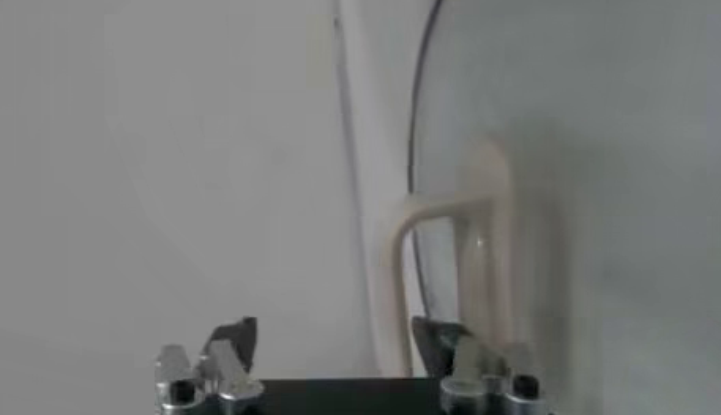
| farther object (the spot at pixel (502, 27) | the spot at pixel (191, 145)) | The spot at pixel (191, 145) |
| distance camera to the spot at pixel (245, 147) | 46.8 centimeters |
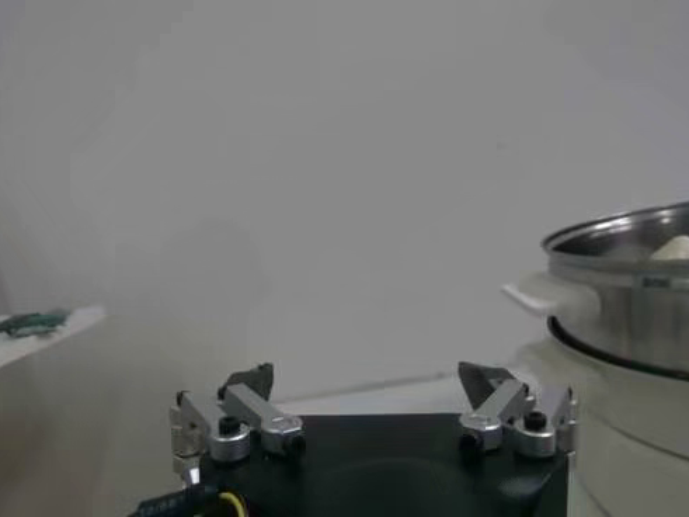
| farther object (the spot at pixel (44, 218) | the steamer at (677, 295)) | The spot at pixel (44, 218) |
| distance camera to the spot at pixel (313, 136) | 67.2 centimeters |
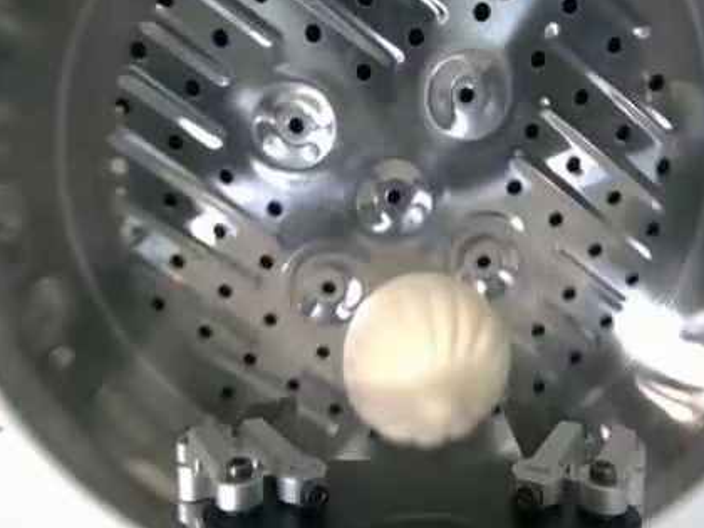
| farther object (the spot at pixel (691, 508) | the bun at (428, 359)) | The spot at pixel (691, 508) |
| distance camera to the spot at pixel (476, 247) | 24.8 centimeters |
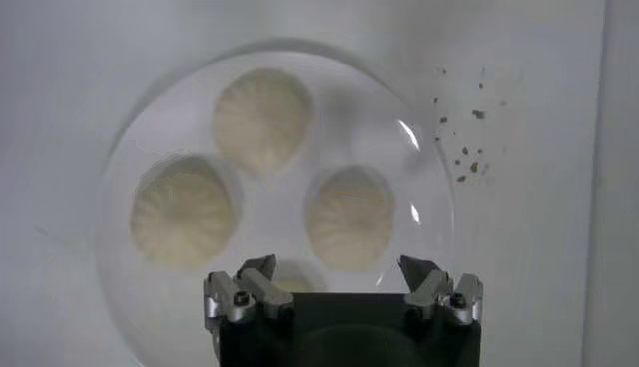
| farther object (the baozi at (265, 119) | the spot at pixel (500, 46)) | The spot at pixel (500, 46) |
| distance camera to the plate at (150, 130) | 27.2 centimeters |
